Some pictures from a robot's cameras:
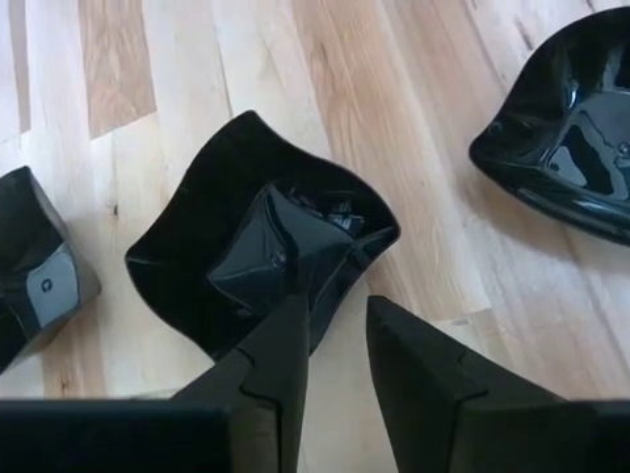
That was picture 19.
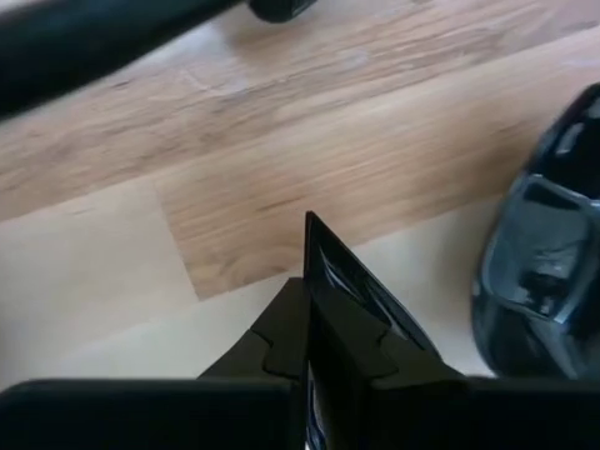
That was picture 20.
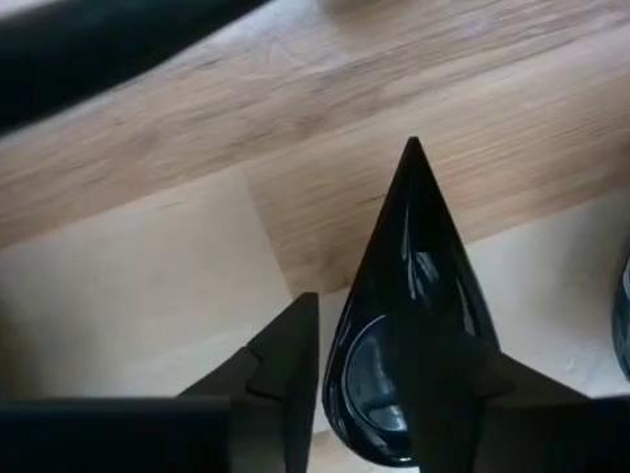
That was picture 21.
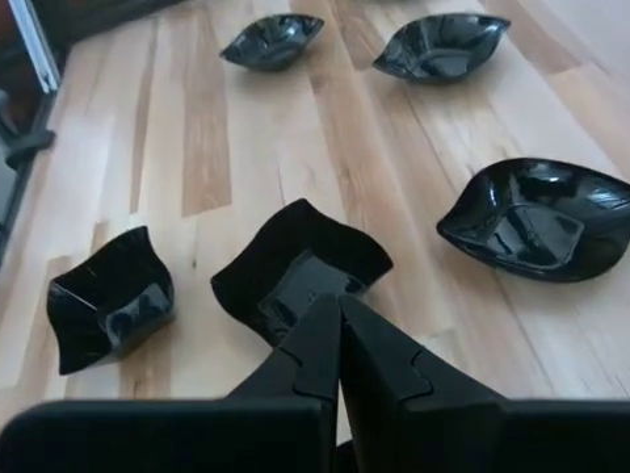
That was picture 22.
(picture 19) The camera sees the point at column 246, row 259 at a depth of 7in.
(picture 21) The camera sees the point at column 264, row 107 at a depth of 4in.
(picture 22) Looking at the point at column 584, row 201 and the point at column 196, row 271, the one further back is the point at column 196, row 271.
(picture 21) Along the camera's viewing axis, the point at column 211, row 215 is 5in out.
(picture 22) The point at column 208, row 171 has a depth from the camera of 14in.
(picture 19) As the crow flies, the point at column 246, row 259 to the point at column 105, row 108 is 6in.
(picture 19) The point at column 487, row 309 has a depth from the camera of 7in.
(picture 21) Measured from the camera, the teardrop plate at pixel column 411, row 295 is 4in away.
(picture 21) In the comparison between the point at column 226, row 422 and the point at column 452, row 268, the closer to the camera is the point at column 226, row 422.
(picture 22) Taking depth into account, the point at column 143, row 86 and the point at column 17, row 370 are 12in apart.
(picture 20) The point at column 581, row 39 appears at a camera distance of 6in.
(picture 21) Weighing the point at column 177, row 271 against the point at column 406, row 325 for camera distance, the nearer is the point at column 406, row 325.
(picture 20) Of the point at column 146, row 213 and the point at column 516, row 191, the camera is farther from the point at column 516, row 191.
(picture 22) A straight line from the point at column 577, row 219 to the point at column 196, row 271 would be 9in long.
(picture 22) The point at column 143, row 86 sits 18in from the camera.
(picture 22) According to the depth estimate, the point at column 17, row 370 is 11in from the camera.
